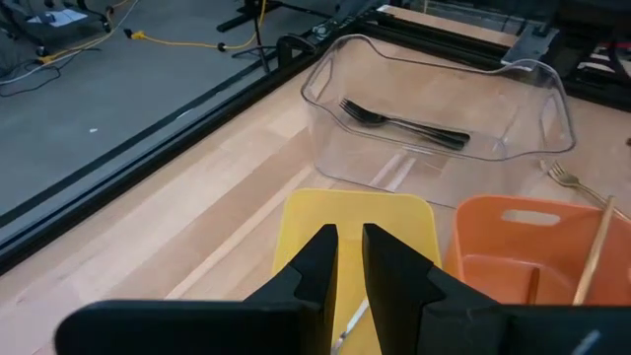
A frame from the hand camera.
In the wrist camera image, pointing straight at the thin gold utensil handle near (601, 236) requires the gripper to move down.
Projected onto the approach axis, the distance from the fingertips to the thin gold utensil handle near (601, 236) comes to 12.0 centimetres.
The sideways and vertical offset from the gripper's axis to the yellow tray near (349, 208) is 1.8 centimetres to the right and 7.1 centimetres down.
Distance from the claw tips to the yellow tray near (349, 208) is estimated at 19.1 centimetres.
